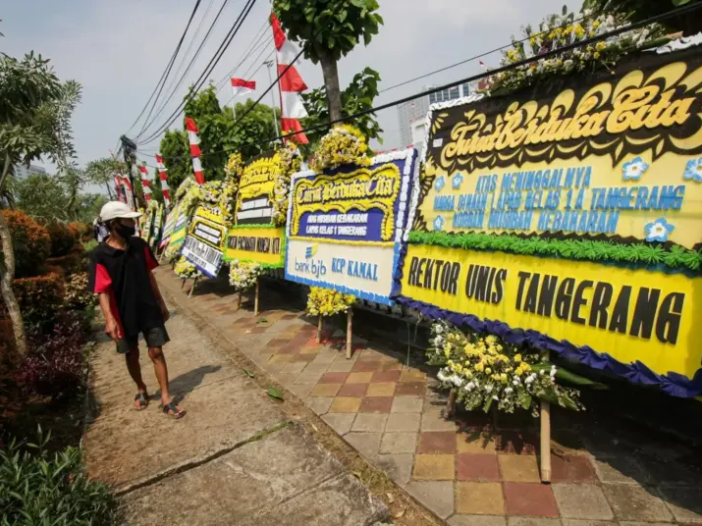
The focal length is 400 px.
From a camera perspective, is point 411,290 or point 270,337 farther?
point 270,337

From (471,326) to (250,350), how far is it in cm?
326

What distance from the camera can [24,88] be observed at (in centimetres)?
438

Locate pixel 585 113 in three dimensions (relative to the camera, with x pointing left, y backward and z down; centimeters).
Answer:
(-150, -255, -96)

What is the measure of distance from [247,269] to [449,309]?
439cm

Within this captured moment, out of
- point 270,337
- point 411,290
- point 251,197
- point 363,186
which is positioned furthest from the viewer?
point 251,197

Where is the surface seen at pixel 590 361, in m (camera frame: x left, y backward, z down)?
(-1.41, -2.34, 0.58)

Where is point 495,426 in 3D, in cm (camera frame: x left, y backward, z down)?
(-110, -304, 125)

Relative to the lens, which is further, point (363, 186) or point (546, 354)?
point (363, 186)

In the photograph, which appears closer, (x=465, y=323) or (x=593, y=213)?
(x=593, y=213)

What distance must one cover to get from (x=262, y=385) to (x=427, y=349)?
76.0 inches

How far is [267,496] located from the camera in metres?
2.59

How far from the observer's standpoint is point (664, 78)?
87.5 inches

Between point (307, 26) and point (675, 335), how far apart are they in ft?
19.0

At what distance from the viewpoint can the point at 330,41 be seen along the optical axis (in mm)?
5714

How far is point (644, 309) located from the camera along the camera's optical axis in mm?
2157

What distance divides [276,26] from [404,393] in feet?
20.0

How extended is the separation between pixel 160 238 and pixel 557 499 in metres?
17.3

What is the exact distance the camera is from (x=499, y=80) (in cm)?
300

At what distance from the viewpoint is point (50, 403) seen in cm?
404

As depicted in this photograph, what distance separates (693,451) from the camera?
8.29ft

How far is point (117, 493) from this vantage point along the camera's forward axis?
8.87ft

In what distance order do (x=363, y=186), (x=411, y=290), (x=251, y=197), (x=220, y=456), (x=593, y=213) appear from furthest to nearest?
(x=251, y=197)
(x=363, y=186)
(x=411, y=290)
(x=220, y=456)
(x=593, y=213)
